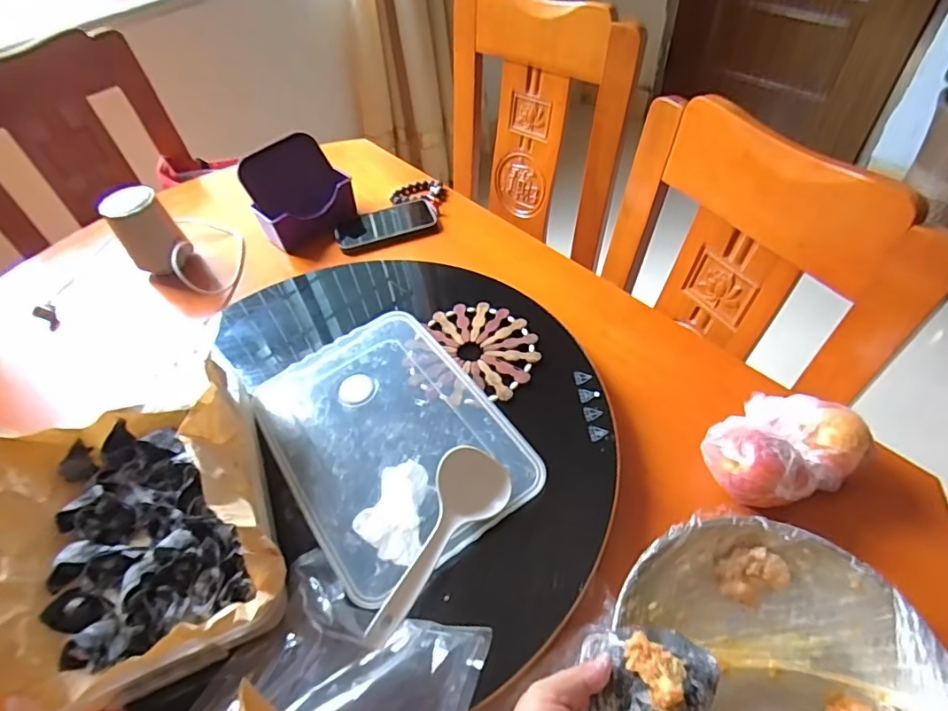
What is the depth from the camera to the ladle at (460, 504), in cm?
51.1
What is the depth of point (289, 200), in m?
0.901
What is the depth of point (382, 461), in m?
0.615
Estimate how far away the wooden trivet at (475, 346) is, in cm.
70.0
